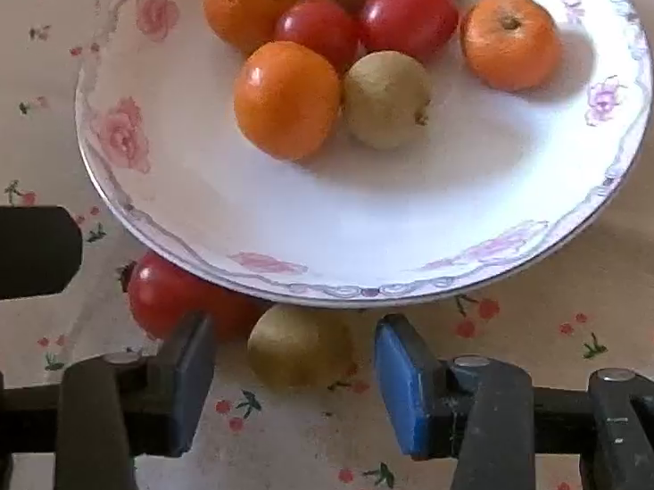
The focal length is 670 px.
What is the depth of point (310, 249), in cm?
19.1
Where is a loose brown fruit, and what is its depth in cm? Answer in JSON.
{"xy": [300, 344], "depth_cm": 16.4}
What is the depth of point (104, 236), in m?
0.216
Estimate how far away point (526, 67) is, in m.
0.201
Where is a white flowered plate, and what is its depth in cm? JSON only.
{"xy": [376, 215], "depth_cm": 19.7}
